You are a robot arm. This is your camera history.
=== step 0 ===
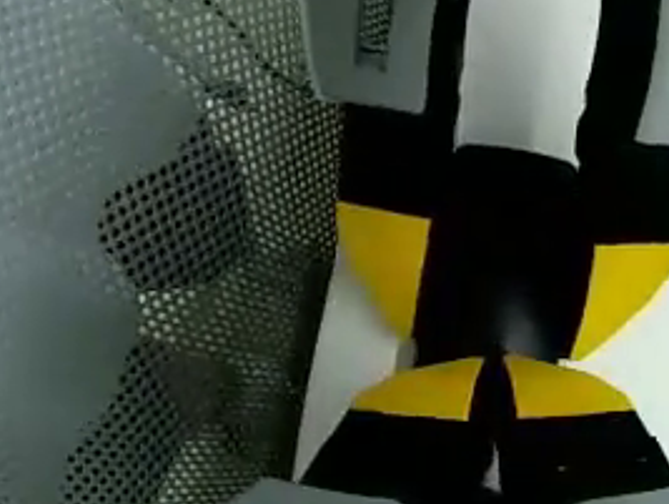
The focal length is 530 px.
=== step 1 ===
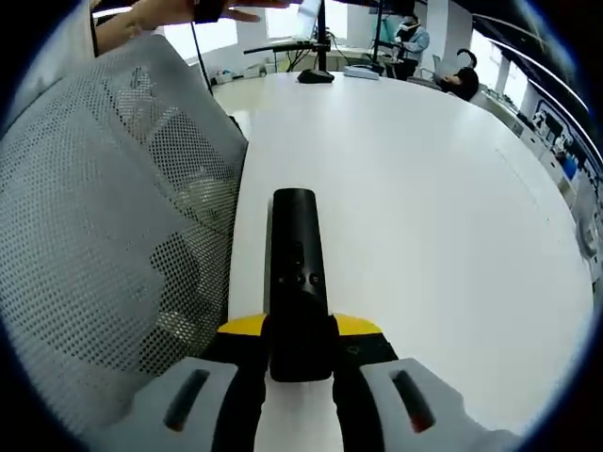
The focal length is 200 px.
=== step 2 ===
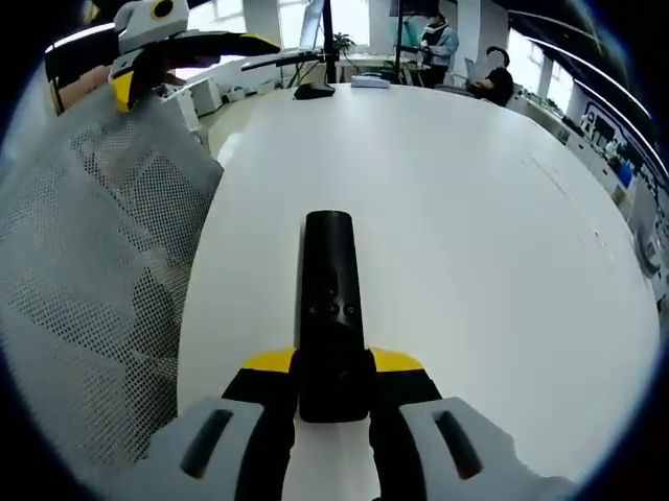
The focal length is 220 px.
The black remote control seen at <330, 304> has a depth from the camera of 12.5cm.
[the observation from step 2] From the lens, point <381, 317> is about 14.0cm away.
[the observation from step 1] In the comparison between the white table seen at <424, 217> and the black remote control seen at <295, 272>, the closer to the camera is the black remote control.
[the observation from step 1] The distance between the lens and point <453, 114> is 37.5cm.
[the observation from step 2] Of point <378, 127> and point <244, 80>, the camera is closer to point <378, 127>.
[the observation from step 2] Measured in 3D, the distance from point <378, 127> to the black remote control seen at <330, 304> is 31.3cm.
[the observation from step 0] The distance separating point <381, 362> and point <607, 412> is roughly 8.1cm.
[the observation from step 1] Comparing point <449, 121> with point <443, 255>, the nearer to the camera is point <443, 255>.
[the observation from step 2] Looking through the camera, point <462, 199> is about 20.6cm away.
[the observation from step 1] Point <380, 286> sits 13.8cm from the camera.
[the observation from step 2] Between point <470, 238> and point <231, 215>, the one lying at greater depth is point <231, 215>.
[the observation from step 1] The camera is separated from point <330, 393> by 9.5cm.
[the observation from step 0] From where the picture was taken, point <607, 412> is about 8.3cm away.
